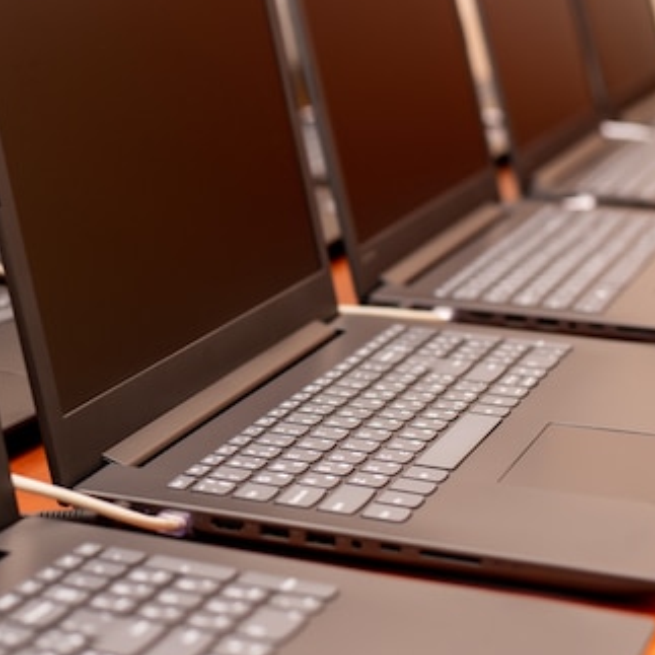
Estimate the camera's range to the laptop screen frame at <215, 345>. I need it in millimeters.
1020 mm
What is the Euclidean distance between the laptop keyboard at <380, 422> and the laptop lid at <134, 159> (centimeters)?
17.2 cm
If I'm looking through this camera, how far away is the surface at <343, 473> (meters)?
0.907 m
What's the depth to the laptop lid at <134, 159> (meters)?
0.983 m
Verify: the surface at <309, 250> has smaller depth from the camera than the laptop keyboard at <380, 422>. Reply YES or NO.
NO
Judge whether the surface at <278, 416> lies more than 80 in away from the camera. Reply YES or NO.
NO
